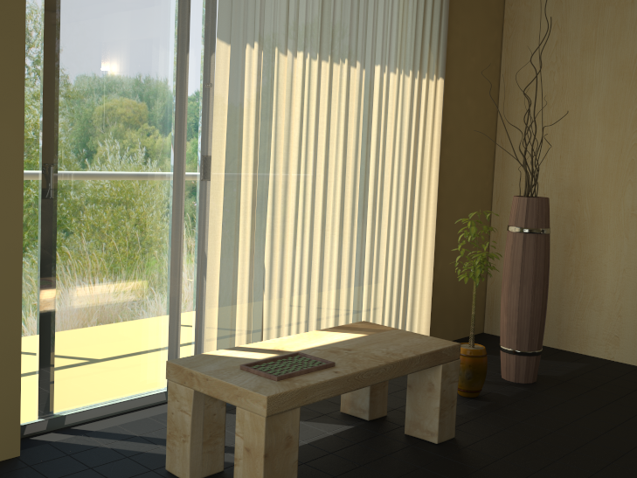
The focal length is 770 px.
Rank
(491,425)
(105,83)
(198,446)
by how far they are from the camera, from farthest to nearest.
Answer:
(491,425) → (105,83) → (198,446)

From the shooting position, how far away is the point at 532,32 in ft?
16.1

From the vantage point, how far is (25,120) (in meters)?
2.88

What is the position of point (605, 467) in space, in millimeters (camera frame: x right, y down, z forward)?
(1102, 878, 3044)

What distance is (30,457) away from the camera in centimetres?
283

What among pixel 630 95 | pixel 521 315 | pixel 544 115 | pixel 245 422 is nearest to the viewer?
pixel 245 422

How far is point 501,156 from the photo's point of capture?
510 centimetres

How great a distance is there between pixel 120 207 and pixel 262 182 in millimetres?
671

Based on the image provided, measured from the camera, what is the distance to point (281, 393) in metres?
2.46

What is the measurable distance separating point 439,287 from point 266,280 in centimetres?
154

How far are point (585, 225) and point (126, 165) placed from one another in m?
2.87

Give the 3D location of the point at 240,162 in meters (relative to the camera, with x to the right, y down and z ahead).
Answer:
(-0.35, -0.34, 3.42)

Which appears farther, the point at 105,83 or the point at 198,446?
the point at 105,83

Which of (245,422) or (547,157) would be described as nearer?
(245,422)

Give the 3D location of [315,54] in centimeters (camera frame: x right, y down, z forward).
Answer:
(-2, -89, 370)

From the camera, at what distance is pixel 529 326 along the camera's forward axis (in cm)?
406

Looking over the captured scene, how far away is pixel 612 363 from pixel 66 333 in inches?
124

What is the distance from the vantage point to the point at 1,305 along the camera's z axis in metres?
2.72

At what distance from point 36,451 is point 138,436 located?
395mm

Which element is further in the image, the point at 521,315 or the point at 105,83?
the point at 521,315

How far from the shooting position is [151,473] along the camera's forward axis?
276cm

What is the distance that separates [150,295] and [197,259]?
1.02ft

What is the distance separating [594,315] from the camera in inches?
187
